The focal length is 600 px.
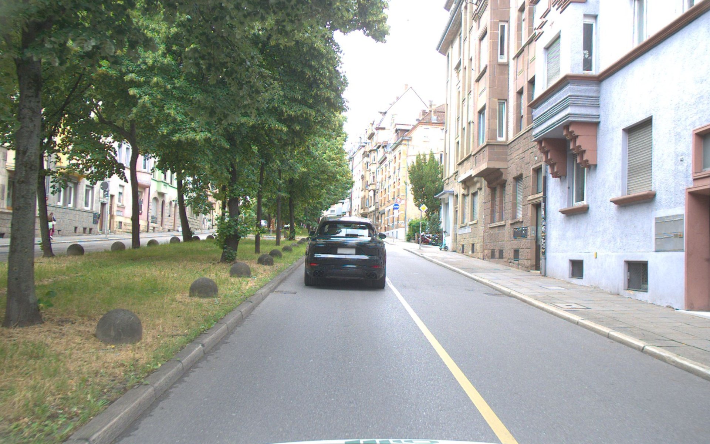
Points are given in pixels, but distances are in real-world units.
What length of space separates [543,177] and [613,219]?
561 cm

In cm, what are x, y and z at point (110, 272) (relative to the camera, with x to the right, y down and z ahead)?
(-533, 111, 1273)

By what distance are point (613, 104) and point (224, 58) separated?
10.6 metres

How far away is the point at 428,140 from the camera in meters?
73.6

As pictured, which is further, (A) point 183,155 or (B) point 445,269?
(B) point 445,269

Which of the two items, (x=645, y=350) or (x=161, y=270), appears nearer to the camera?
(x=645, y=350)

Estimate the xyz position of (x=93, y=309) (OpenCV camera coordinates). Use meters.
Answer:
(-3.69, 1.19, 8.25)

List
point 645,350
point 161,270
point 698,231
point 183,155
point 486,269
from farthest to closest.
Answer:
point 486,269, point 183,155, point 161,270, point 698,231, point 645,350

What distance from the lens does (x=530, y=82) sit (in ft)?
74.3

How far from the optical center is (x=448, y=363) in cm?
676

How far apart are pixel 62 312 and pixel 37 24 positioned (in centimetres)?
377

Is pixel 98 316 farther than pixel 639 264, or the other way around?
pixel 639 264

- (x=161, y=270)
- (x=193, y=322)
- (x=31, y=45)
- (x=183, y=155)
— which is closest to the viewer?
(x=31, y=45)

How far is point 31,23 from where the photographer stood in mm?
5755

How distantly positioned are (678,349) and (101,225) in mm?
44227

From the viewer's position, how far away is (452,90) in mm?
39536

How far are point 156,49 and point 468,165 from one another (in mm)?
25554

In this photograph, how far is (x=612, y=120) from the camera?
15.3m

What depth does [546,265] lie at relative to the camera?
65.1ft

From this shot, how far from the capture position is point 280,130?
16.4m

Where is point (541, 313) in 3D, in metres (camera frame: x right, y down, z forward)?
(3.56, 1.79, 11.72)

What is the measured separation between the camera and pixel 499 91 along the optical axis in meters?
25.2

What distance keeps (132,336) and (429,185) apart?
54.1 meters
